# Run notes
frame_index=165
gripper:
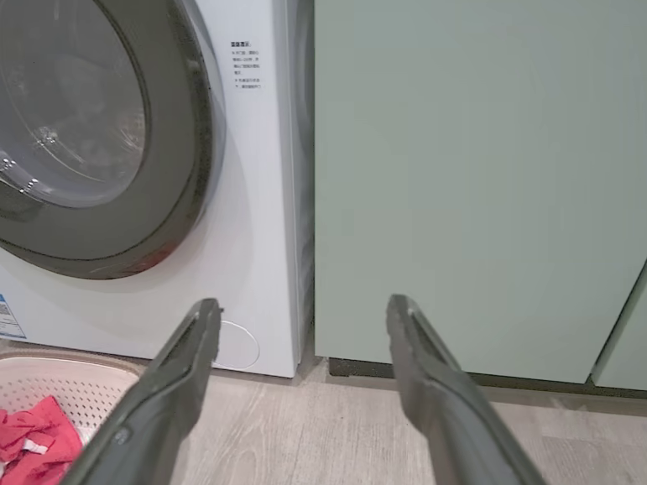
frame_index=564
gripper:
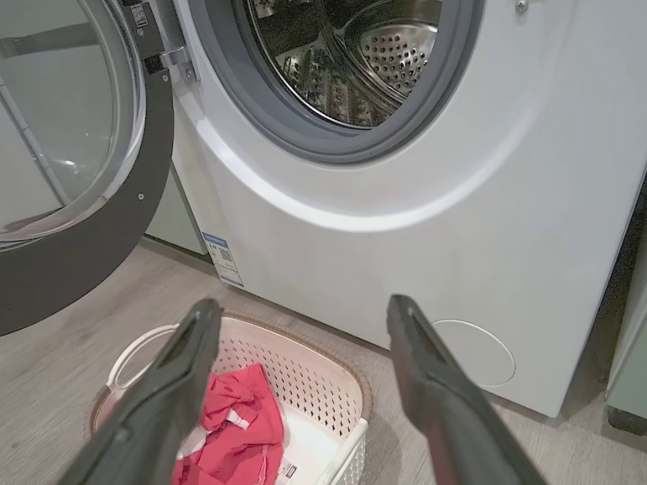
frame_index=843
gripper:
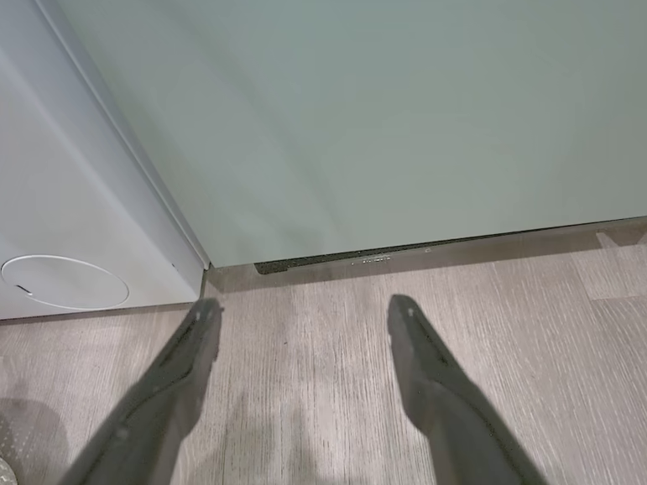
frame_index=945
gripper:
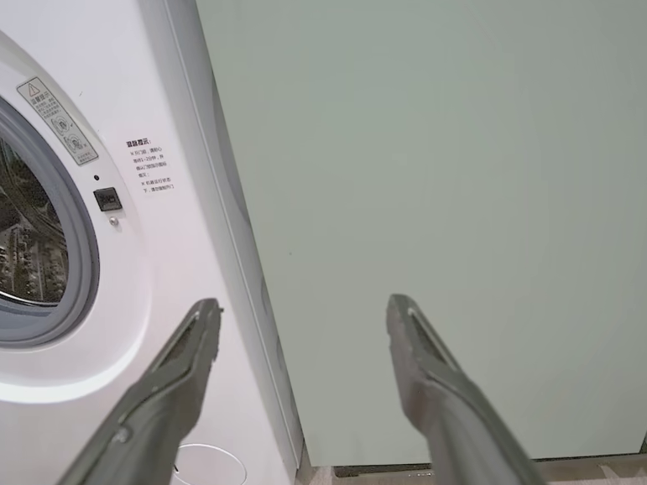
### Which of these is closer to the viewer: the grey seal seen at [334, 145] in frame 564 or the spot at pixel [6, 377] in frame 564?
the grey seal seen at [334, 145] in frame 564

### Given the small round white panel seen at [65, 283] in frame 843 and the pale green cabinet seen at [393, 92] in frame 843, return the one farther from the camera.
the small round white panel

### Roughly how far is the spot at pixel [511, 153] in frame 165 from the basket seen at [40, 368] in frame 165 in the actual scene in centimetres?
69.0 cm

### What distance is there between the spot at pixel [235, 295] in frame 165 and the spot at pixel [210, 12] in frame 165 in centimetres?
37.5 cm

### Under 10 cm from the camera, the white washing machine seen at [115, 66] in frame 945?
no

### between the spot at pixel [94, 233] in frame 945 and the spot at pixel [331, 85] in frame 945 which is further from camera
the spot at pixel [94, 233] in frame 945

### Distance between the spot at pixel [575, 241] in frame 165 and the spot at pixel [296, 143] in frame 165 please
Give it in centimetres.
35.7 cm

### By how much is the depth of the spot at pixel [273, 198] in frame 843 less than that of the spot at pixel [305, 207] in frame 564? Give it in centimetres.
25.0 cm

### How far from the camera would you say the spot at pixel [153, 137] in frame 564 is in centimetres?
52.3 cm

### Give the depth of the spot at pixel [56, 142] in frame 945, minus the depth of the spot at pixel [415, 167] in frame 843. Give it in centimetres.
7.6 cm

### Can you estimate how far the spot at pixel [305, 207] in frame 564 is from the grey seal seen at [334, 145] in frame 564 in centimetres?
10.7 cm

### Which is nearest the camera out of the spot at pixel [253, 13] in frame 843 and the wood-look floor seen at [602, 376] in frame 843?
the spot at pixel [253, 13] in frame 843

